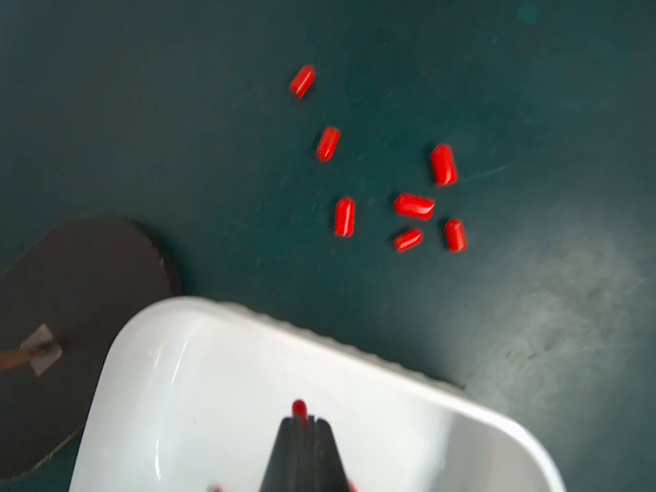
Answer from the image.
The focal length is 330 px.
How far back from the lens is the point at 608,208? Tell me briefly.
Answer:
I'd say 0.223 m.
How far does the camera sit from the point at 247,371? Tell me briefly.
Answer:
Somewhere near 0.227 m.
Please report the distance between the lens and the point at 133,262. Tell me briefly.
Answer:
It's 0.217 m away.
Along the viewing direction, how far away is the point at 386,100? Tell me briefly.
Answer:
Estimated at 0.230 m.
